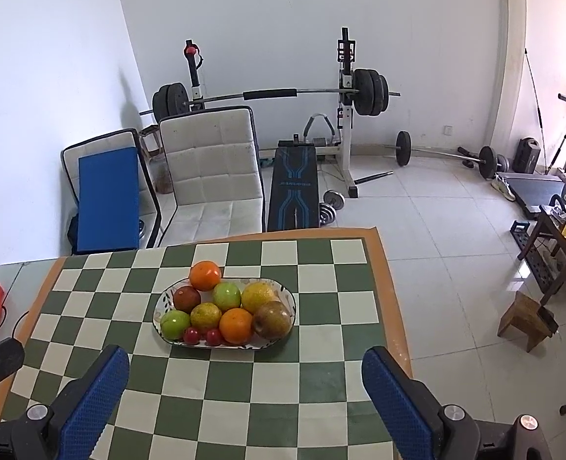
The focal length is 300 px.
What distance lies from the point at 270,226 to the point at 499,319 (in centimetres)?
142.2

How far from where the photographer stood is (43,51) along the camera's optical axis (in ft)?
2.921

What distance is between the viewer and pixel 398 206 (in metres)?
2.000

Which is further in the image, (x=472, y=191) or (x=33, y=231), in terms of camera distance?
(x=472, y=191)

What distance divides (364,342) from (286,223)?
48.17 inches

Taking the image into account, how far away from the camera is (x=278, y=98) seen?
85.09 inches

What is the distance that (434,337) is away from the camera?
1.263m

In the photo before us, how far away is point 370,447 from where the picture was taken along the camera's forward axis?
14.67 inches

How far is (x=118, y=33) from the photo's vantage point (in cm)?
157.2

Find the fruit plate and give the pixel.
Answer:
[168,306]

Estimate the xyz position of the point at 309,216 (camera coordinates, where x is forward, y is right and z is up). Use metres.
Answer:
(1.730, 0.149, 0.078)

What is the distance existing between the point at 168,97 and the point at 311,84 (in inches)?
42.22

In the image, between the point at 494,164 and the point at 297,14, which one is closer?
the point at 297,14

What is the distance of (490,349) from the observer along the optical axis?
3.847 feet

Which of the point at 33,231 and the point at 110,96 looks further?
the point at 110,96

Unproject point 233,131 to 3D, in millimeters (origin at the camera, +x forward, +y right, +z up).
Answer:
(1191, -194, 408)

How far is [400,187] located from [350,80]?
858 mm

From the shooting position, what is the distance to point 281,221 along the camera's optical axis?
1.717 m
